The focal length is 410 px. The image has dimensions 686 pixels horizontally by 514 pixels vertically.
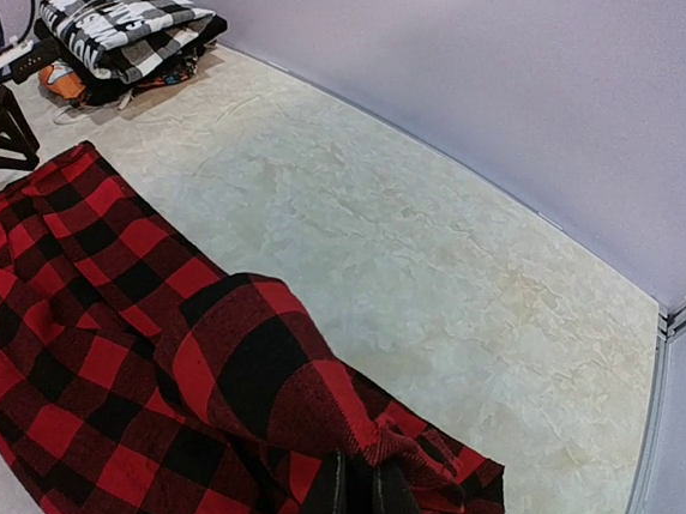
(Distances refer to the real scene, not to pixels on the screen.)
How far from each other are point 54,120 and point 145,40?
0.185m

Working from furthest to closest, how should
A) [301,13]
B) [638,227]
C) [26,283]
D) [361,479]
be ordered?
[301,13]
[638,227]
[26,283]
[361,479]

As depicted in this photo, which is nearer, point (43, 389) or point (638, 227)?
point (43, 389)

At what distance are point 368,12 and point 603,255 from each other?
0.493 metres

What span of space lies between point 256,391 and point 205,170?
1.309ft

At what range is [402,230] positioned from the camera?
1.526 ft

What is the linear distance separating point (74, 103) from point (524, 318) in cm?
66.6

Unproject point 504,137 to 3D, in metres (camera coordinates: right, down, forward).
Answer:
(0.224, -0.167, 0.523)

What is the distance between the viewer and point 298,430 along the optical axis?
4.04 inches

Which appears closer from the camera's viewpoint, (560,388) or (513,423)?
(513,423)

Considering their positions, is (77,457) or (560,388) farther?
(560,388)

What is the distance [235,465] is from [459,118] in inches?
20.10

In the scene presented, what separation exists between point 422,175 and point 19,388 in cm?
51.7

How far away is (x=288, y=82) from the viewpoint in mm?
623

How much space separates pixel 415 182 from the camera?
0.520 m

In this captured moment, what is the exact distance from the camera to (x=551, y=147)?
0.488m

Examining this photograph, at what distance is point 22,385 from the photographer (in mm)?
261

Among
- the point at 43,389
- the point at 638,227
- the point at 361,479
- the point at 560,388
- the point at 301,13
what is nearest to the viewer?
the point at 361,479

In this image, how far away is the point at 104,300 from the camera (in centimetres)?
33.3

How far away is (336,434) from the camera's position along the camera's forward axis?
0.090 metres

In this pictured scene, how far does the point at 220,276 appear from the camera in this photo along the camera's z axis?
14.70 inches

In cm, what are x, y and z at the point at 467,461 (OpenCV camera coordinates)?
(9.9, 16.6, 29.2)

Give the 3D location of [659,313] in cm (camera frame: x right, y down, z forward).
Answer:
(47.9, 8.6, 48.8)
